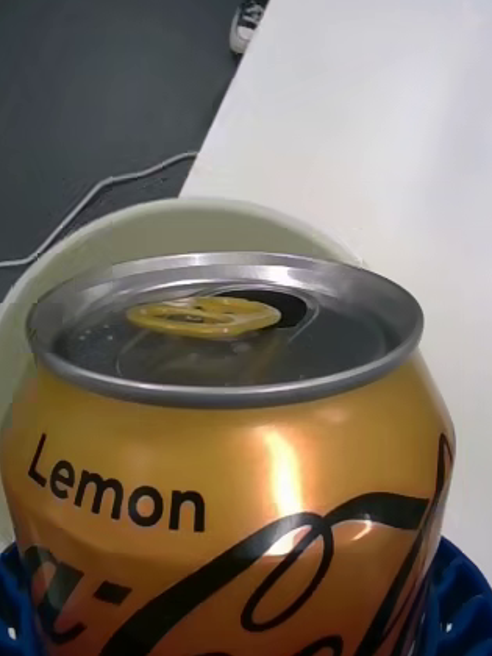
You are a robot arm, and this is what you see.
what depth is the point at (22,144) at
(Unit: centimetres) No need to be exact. 142 centimetres.
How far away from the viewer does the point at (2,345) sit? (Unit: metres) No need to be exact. 0.29 metres.
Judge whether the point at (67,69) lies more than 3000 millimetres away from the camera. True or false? False.
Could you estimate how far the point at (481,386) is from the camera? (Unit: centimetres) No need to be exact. 54 centimetres.
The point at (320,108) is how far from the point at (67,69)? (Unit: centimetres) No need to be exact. 109 centimetres.
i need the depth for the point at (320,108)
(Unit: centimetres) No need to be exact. 61 centimetres.
